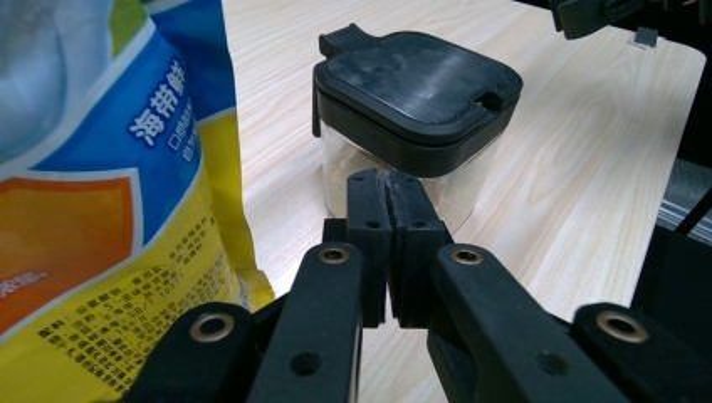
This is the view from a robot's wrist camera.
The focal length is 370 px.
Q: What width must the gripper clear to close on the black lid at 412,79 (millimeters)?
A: 86 millimeters
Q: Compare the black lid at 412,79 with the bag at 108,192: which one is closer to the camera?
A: the bag
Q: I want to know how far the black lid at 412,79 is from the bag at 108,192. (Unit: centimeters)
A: 11.9 centimeters
